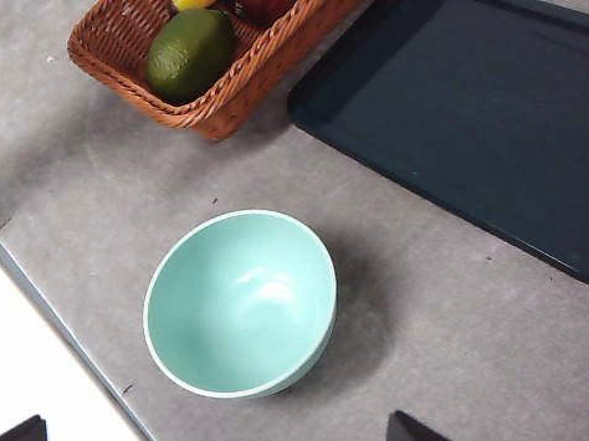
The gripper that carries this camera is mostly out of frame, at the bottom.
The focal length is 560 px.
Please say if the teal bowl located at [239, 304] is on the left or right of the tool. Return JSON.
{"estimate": "right"}

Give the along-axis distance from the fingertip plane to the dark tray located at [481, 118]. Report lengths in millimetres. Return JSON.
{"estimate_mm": 283}

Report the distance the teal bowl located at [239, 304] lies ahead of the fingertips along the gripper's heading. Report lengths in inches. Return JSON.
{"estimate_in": 10}

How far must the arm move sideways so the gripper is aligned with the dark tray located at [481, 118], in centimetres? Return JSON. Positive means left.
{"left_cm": -17}

